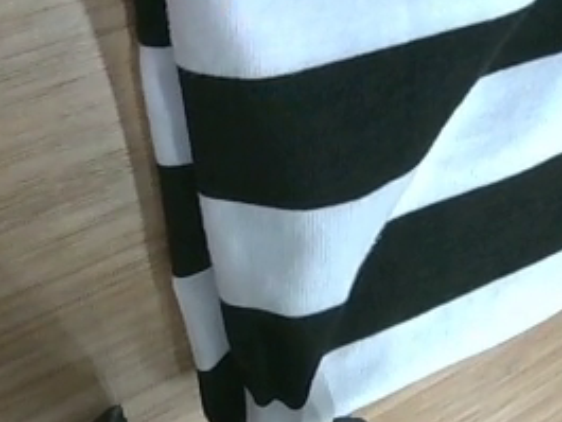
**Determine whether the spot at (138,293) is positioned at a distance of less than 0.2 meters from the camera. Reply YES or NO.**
YES

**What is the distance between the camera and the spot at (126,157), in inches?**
5.1 inches

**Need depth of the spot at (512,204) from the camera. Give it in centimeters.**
15.9 centimeters

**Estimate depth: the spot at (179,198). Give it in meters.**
0.132 meters

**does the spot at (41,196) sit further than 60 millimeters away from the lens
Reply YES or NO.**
YES

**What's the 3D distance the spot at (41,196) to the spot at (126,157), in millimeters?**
14 millimeters

